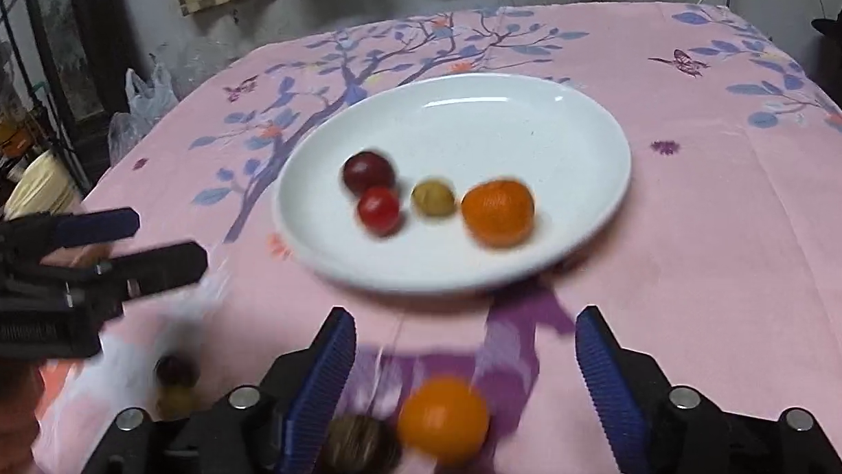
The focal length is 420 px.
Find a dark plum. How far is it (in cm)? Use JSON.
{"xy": [367, 171], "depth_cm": 28.4}
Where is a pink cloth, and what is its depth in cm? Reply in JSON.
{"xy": [772, 234], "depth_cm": 22.3}
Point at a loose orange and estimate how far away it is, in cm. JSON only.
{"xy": [444, 418], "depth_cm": 15.5}
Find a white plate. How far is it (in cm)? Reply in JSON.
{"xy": [573, 123], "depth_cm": 33.2}
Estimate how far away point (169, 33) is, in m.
1.184
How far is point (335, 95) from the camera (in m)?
0.474
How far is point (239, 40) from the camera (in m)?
1.189
